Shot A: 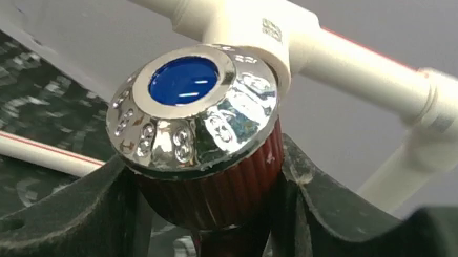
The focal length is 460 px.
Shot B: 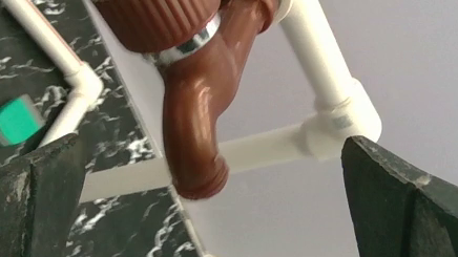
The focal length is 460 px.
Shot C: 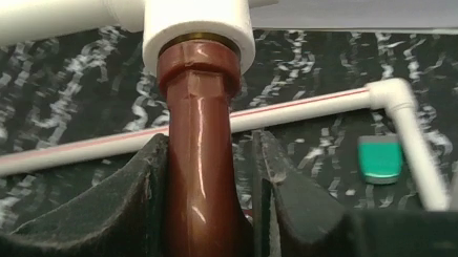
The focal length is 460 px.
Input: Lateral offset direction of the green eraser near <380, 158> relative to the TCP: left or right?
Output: My answer: right.
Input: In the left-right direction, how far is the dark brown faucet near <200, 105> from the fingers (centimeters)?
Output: About 0.3 cm to the left, I think.
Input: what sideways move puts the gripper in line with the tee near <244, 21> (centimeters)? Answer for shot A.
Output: It comes to 1.2 cm to the right.
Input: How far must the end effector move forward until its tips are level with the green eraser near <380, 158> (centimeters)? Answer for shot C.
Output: It's 17.7 cm.
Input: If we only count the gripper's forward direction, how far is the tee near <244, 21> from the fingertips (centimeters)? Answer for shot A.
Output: Looks like 5.5 cm.
